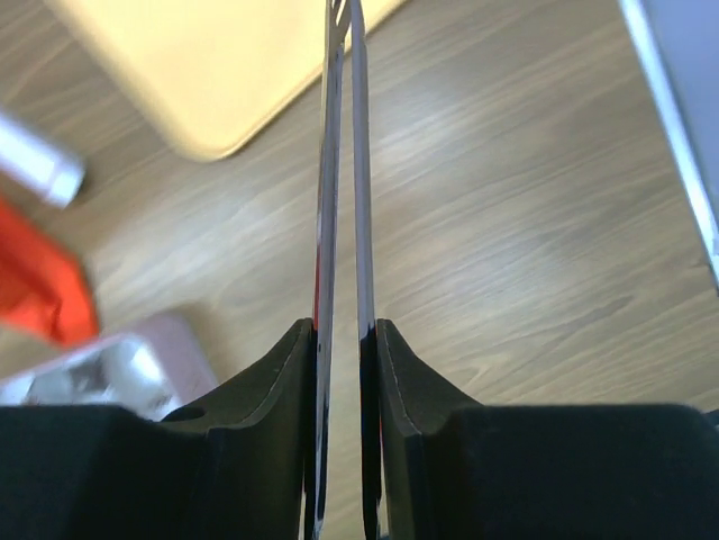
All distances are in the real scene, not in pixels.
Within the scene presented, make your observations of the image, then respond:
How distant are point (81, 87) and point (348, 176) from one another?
0.717 ft

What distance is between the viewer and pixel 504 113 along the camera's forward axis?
328 mm

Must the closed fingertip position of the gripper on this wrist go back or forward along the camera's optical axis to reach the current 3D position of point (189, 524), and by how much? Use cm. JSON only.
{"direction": "back", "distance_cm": 9.7}

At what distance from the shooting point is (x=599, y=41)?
1.034ft

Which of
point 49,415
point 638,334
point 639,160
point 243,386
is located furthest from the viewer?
point 638,334

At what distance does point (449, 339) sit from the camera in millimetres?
363

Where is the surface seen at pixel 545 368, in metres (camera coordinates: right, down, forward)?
(0.152, 0.080, 0.364)

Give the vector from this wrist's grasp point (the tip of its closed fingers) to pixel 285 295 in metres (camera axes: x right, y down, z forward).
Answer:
(-0.057, -0.001, 0.213)

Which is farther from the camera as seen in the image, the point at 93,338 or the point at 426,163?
the point at 93,338

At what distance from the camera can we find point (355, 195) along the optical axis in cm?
32.9

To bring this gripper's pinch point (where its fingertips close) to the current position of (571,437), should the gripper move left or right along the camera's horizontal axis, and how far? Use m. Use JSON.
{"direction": "right", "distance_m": 0.021}

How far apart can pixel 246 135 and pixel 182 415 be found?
0.299 meters

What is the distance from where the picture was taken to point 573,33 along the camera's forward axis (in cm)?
31.5

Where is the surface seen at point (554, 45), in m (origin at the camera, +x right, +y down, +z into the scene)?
(0.140, -0.165, 0.317)

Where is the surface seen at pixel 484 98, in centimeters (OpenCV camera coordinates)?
(9.1, -12.9, 32.6)

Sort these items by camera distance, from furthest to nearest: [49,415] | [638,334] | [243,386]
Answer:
[638,334]
[243,386]
[49,415]

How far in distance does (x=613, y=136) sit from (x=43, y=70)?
0.438 m

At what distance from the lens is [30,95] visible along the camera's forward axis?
33.9cm

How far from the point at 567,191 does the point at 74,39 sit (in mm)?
393

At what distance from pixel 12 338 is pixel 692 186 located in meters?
0.570

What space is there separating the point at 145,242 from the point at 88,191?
0.197ft

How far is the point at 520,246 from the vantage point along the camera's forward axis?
346mm

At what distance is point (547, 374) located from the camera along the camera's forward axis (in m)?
0.365

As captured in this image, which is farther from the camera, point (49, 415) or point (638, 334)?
point (638, 334)

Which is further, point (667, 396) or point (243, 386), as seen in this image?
point (667, 396)

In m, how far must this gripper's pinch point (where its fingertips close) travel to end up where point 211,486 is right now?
0.097

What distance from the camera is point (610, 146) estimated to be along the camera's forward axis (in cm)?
32.9
